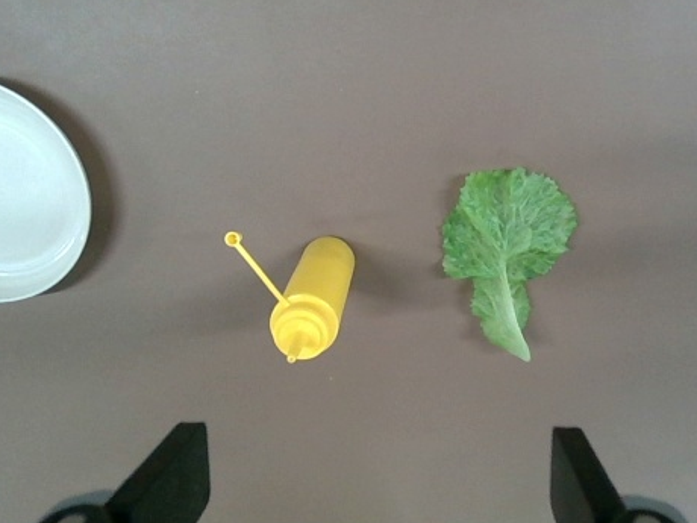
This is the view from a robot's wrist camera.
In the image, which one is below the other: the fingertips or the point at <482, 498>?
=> The point at <482, 498>.
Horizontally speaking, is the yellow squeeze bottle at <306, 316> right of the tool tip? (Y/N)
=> N.
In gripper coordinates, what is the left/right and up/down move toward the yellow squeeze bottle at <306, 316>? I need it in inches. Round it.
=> Left: 3 in; down: 1 in.
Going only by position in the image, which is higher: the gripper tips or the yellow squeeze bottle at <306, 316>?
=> The yellow squeeze bottle at <306, 316>.
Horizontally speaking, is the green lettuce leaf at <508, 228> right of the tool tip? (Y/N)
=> Y.
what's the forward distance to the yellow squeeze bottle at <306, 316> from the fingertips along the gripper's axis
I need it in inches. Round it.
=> 9 in.
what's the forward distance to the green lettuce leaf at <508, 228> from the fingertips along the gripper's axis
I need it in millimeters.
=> 352 mm.
